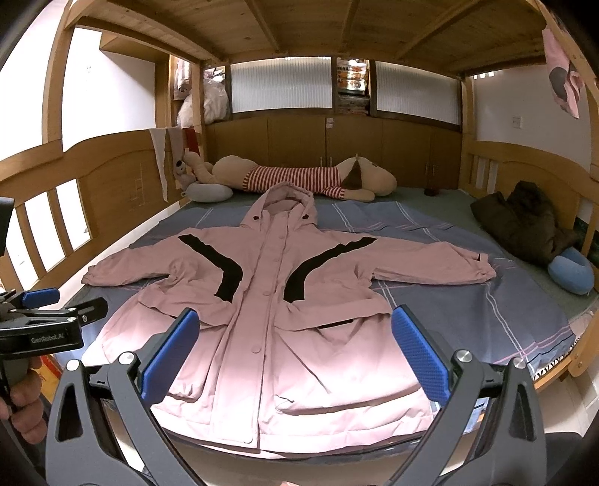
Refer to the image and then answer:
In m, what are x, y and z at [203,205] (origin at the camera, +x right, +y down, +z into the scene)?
(-0.514, -0.207, 1.192)

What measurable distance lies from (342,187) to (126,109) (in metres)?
2.539

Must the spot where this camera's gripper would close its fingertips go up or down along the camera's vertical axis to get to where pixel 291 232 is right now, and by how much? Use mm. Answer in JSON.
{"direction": "up", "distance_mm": 71}

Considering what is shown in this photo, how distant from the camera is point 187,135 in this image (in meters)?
1.189

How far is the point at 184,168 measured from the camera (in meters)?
1.151

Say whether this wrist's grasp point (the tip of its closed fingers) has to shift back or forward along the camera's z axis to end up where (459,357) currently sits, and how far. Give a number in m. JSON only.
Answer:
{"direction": "back", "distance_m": 0.070}

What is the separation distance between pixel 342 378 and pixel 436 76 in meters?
1.942

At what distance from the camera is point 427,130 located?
1325mm

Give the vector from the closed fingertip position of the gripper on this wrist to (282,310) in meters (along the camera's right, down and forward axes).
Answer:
(-0.028, 0.089, 0.288)

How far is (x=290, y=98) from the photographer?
1.362 meters

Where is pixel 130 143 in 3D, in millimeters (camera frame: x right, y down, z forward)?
(-714, -427, 730)

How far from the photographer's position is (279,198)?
0.948 meters

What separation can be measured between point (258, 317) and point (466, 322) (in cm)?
43.8

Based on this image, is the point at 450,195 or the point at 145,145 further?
the point at 450,195

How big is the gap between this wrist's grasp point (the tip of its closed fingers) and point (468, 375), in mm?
96

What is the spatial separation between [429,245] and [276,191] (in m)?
0.610

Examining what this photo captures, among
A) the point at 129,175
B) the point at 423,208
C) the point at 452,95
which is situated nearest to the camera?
the point at 129,175

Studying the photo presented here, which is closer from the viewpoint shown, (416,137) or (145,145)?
(145,145)

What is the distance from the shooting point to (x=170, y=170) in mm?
1064

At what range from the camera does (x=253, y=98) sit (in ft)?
4.483

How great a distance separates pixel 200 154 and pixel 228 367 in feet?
4.796

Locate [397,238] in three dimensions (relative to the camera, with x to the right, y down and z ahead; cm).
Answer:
(35.7, -1.6, 76.3)

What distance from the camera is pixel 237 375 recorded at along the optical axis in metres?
0.290

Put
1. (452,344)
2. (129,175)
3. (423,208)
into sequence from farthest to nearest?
(423,208) > (129,175) > (452,344)

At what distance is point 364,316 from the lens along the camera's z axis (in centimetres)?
36.6

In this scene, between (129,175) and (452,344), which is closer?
(452,344)

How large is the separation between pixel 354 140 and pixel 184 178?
1100 mm
